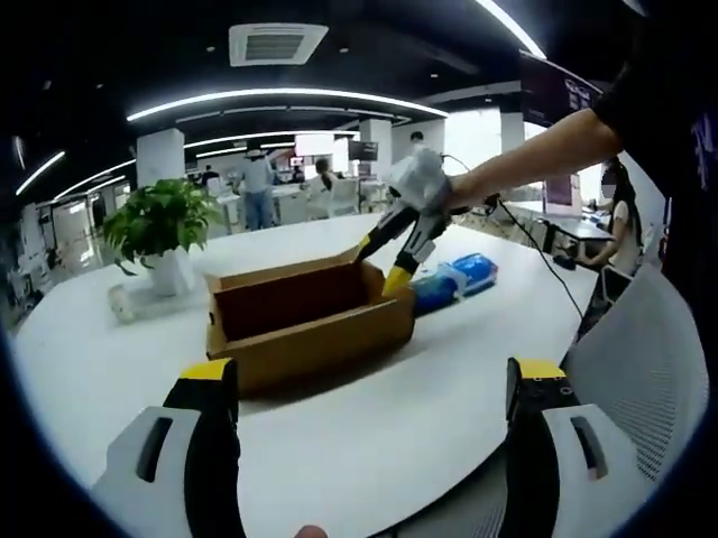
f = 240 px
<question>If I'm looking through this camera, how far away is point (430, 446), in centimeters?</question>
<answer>Approximately 19.2 cm.</answer>
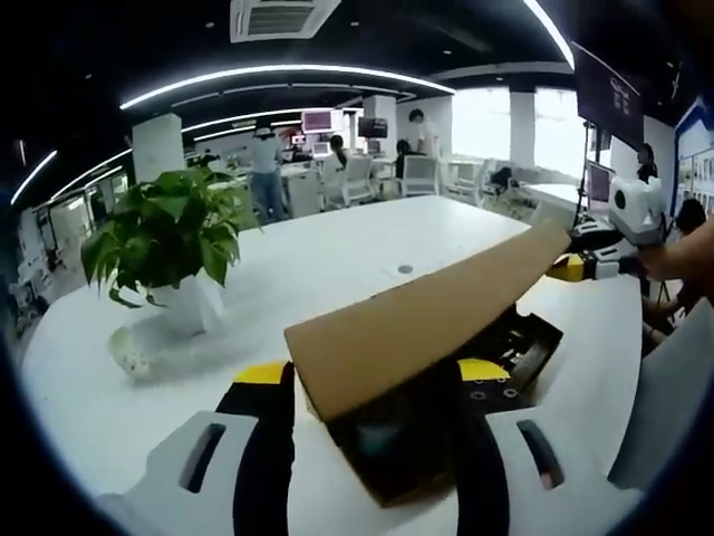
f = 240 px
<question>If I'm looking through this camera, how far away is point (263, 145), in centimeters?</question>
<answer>Approximately 219.9 cm.</answer>
